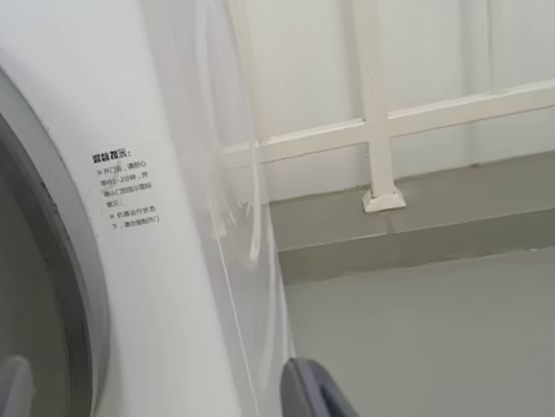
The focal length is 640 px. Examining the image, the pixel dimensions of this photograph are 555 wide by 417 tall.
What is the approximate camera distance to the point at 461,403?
0.878 metres

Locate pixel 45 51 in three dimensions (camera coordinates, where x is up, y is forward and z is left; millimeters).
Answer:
(83, 334, 121)

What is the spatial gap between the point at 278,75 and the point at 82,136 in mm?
1032

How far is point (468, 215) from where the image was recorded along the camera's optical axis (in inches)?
49.33

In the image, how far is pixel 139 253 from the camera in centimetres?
37.3

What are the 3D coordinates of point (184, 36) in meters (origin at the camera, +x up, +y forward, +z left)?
(0.107, 0.419, 0.060)

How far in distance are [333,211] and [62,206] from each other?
1.063 m

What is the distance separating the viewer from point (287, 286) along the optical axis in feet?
4.150

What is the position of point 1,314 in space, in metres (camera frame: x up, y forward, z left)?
(-0.059, 0.346, 0.160)

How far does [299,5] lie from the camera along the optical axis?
1.312 metres

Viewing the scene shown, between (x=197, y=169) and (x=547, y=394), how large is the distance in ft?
2.186

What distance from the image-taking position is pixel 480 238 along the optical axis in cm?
123.7

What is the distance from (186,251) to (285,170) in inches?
41.79

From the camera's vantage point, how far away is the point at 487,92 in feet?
4.396

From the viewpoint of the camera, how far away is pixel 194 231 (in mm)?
372

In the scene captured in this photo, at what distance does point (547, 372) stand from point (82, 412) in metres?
0.732

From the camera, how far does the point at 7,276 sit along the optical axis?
13.13 inches

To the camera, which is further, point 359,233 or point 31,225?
point 359,233

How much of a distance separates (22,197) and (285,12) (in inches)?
42.38

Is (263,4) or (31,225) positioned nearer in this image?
(31,225)
